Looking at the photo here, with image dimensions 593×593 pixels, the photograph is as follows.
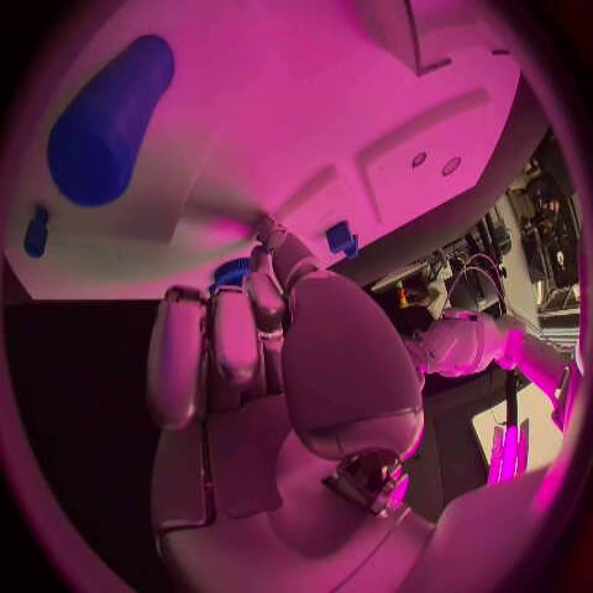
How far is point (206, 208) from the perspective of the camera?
0.284 ft

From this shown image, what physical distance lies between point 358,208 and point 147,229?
0.162 metres

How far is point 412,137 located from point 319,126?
63mm

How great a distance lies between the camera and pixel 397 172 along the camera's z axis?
98mm

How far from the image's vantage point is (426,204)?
0.157 m

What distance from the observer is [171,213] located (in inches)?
2.98

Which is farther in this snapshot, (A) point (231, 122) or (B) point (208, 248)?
(B) point (208, 248)

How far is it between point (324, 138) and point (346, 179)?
37 mm

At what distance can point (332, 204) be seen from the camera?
0.399 ft

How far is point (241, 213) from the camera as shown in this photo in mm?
103

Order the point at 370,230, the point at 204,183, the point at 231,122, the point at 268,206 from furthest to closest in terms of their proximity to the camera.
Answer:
1. the point at 370,230
2. the point at 268,206
3. the point at 204,183
4. the point at 231,122

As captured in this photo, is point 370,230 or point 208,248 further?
point 370,230

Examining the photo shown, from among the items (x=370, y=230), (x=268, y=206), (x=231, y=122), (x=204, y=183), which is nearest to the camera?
(x=231, y=122)

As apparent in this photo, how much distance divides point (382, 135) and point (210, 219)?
0.114 m

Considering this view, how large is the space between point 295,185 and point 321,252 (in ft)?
0.368

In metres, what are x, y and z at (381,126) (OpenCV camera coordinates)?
(0.049, -0.075, 0.067)

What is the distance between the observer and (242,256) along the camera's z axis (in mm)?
154

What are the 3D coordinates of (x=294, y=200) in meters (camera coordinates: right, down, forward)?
(0.001, -0.053, 0.108)

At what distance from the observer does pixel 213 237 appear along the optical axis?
11.3 cm

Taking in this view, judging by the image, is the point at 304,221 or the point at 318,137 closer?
the point at 318,137

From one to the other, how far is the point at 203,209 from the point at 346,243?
0.115 m

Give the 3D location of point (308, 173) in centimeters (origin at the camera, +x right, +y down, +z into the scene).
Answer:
(0.9, -5.9, 9.1)

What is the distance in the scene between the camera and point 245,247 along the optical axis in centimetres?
14.3
